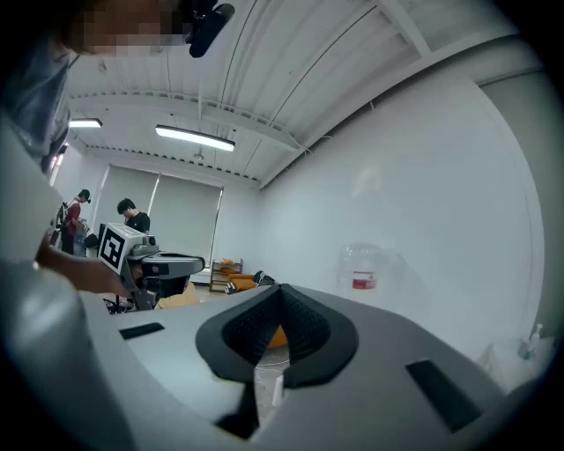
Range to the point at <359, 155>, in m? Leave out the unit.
1.064
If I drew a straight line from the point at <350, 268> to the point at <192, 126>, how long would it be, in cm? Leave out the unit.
258.4
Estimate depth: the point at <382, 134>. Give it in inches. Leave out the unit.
33.8
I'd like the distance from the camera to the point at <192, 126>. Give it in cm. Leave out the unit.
152.1
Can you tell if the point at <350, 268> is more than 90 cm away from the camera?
No
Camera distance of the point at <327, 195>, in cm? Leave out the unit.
138.0
